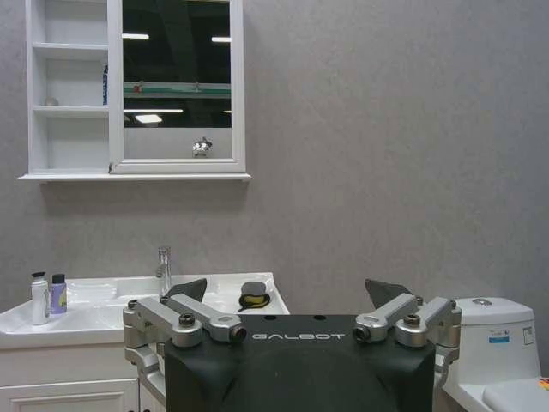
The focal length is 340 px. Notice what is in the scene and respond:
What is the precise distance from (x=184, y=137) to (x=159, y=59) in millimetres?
292

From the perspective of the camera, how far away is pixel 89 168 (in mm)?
1241

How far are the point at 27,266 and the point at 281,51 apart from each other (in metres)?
1.266

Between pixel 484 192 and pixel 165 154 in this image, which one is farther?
pixel 484 192

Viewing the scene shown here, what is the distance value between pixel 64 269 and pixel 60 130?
519 millimetres

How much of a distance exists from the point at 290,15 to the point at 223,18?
278mm

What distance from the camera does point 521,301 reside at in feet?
4.691

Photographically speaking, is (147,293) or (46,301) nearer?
(46,301)

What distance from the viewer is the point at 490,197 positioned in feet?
4.620

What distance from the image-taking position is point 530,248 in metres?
1.429

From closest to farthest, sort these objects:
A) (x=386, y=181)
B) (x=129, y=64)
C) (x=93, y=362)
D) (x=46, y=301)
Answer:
(x=93, y=362)
(x=46, y=301)
(x=129, y=64)
(x=386, y=181)

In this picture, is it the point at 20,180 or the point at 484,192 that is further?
the point at 484,192

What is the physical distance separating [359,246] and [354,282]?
5.83 inches

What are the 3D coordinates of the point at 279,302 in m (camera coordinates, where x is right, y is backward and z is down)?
(0.026, -1.019, 0.286)

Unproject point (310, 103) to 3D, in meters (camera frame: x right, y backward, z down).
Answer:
(0.161, -1.334, -0.418)

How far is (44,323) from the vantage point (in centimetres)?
94.4

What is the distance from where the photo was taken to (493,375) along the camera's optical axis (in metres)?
1.238

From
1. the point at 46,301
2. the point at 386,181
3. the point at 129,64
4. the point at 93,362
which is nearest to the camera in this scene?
the point at 93,362

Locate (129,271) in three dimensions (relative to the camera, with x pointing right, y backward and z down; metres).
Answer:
(-0.539, -1.273, 0.241)

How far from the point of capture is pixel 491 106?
55.07 inches

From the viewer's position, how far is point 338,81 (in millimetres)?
1341

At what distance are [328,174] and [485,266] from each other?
78.1 centimetres

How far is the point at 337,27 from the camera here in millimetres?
1333
